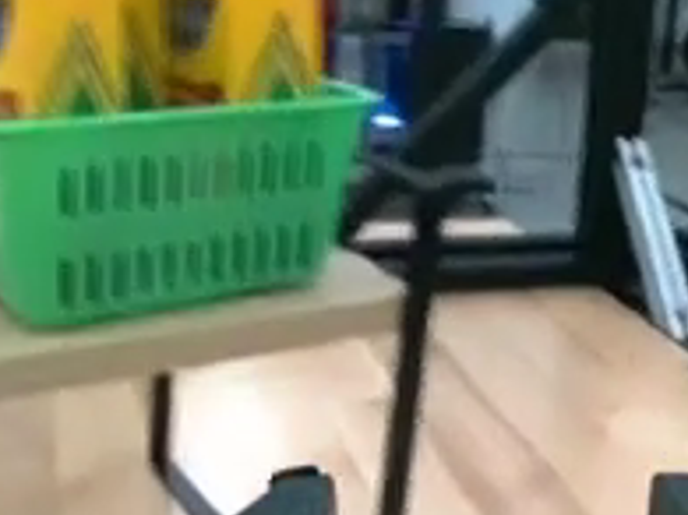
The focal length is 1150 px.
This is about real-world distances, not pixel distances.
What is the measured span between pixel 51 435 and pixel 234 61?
32.6 centimetres

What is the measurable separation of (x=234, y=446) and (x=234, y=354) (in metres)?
0.26

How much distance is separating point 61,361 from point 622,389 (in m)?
0.42

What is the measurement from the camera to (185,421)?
23.53 inches

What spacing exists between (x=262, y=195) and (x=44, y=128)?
65mm

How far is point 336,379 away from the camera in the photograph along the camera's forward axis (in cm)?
65.8

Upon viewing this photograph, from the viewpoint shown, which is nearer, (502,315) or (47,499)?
(47,499)

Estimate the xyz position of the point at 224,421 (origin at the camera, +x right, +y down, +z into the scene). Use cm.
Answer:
(-6.2, 8.6, 59.8)

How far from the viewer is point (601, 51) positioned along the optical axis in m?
0.79

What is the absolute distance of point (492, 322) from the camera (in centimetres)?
75.1

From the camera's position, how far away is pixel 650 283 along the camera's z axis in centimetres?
76.0

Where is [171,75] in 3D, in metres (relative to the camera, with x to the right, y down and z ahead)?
(-0.049, -0.051, 0.333)

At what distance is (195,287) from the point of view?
321 millimetres

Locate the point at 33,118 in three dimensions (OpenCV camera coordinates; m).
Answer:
(-0.078, -0.035, 0.295)

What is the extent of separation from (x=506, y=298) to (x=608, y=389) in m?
0.16

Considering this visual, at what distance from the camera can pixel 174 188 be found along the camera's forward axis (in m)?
0.30

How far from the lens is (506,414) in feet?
2.01

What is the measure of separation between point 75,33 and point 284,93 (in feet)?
0.19

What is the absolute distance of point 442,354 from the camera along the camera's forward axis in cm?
70.0
